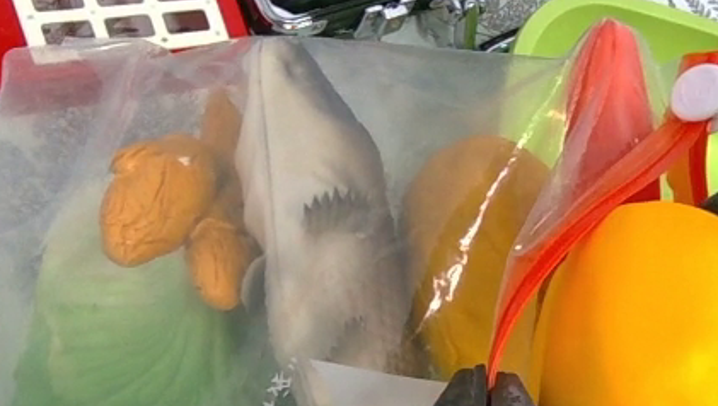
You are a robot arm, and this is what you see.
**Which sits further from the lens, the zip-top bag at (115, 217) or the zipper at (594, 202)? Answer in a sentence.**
For the zipper at (594, 202) versus the zip-top bag at (115, 217), the deeper object is the zip-top bag.

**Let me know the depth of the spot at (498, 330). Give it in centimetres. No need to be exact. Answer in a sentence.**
Relative to the camera, the spot at (498, 330) sits at a depth of 14 cm.

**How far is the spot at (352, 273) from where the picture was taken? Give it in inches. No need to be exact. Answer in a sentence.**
Seen from the camera, the spot at (352, 273) lies at a depth of 7 in.

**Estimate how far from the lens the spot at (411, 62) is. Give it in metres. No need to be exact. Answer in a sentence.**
Seen from the camera, the spot at (411, 62) lies at a depth of 0.20 m.

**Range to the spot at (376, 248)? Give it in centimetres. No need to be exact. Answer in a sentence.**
Seen from the camera, the spot at (376, 248) lies at a depth of 18 cm.

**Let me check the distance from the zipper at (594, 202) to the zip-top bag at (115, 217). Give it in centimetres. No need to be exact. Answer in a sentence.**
The direct distance between the zipper at (594, 202) and the zip-top bag at (115, 217) works out to 13 cm.

